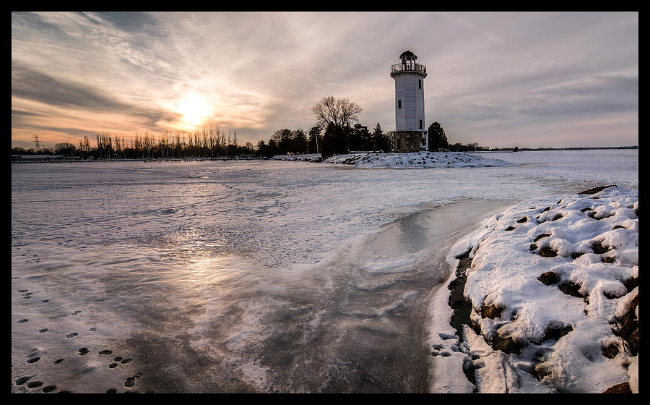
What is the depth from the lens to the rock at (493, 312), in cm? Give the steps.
Edge pixels: (480, 311), (503, 311)
Actual size across the view: about 23.2 cm
Size in pixels = 503 - 480 = 23 px
Focal length: about 300 px
Distance = focal length * actual size / size in pixels = 300 * 23.2 / 23 = 302.6 cm
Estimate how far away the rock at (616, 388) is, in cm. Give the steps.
Edge pixels: (602, 392), (631, 392)
Actual size across the view: about 19.8 cm
Size in pixels = 631 - 602 = 29 px
Distance = focal length * actual size / size in pixels = 300 * 19.8 / 29 = 204.8 cm
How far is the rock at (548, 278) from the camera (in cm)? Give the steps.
Edge pixels: (538, 280), (559, 276)
Actual size across the view: about 22.6 cm
Size in pixels = sqrt((559 - 538)^2 + (280 - 276)^2) = 21 px
Distance = focal length * actual size / size in pixels = 300 * 22.6 / 21 = 322.9 cm
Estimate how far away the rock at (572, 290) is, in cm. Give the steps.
Edge pixels: (559, 288), (582, 295)
Actual size across the view: about 25.4 cm
Size in pixels = sqrt((582 - 559)^2 + (295 - 288)^2) = 24 px
Distance = focal length * actual size / size in pixels = 300 * 25.4 / 24 = 317.5 cm
